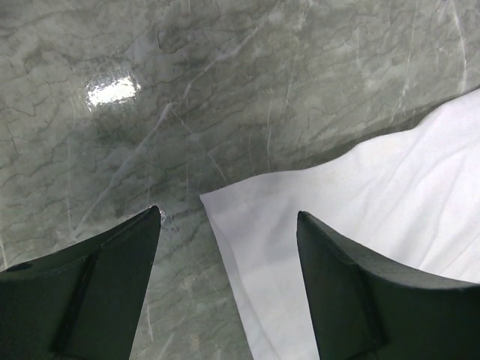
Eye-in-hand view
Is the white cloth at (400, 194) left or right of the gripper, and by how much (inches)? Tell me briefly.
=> Looks like 4.8 in right.
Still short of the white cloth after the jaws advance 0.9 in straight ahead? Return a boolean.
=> True
